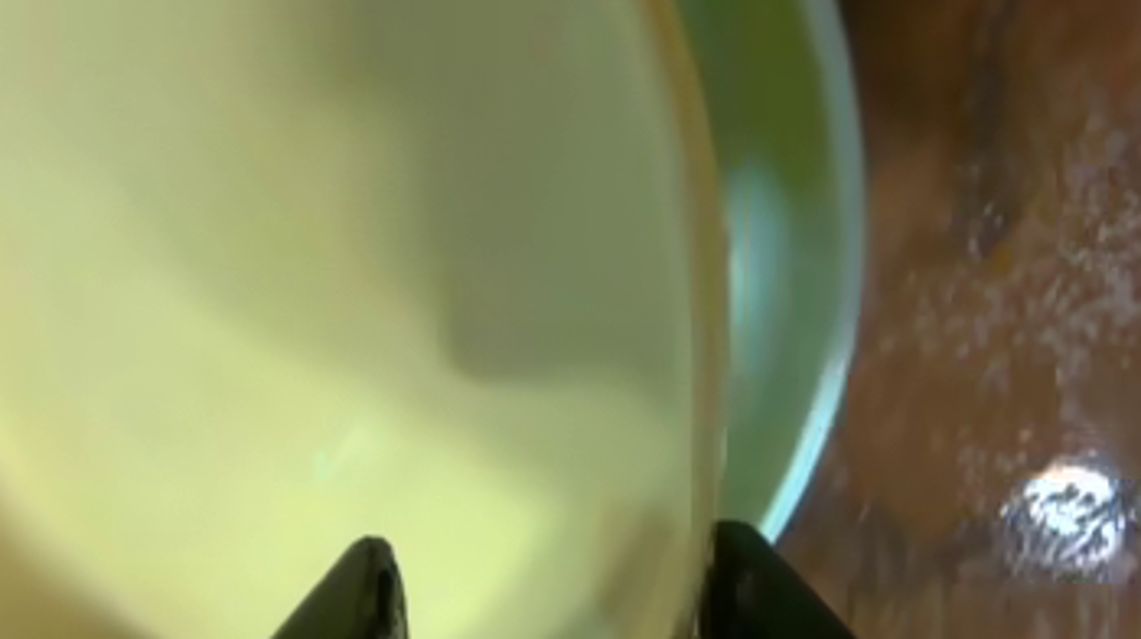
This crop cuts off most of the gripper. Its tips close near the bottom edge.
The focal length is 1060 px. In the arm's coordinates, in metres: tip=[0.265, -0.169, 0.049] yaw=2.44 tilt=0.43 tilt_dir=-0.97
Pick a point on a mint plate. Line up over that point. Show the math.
Mint plate: pixel (803, 203)
Going straight down, the gripper lands at: (684, 383)
Error right in the image ≈ 0.012 m
Error up in the image ≈ 0.025 m
Image right, in the arm's axes = (cos(yaw), sin(yaw)) = (cos(2.44), sin(2.44)) = (-0.764, 0.645)
Image up, in the arm's axes = (-sin(yaw), cos(yaw)) = (-0.645, -0.764)
Move = error right · image right + error up · image up = 0.012 · (-0.764, 0.645) + 0.025 · (-0.645, -0.764) = (-0.025, -0.011) m
Goal = tip + move = (0.265, -0.169) + (-0.025, -0.011) = (0.240, -0.180) m
Length of the move = √((-0.025)² + (-0.011)²) = 0.027 m
Already lined up (within 0.02 m)? 0.027 ≥ 0.02, so no
